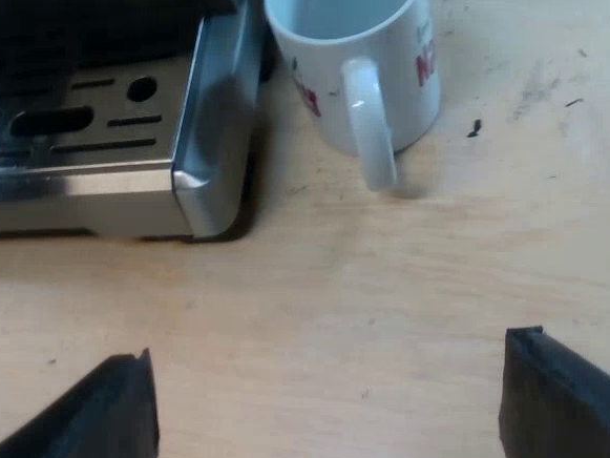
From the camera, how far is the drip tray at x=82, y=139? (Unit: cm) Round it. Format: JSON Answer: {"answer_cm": 37}
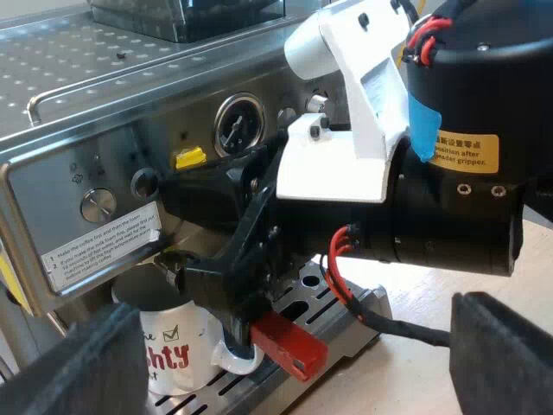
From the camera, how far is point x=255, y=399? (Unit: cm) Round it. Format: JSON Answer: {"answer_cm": 44}
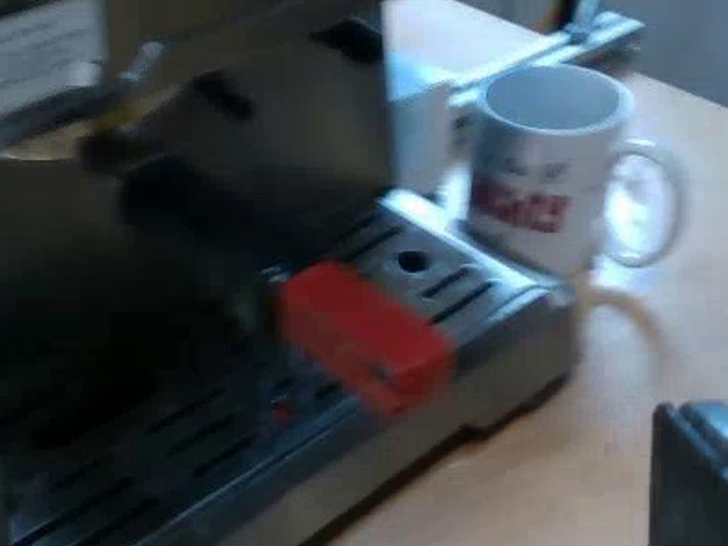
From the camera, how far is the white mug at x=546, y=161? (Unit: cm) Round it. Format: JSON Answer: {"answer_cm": 57}
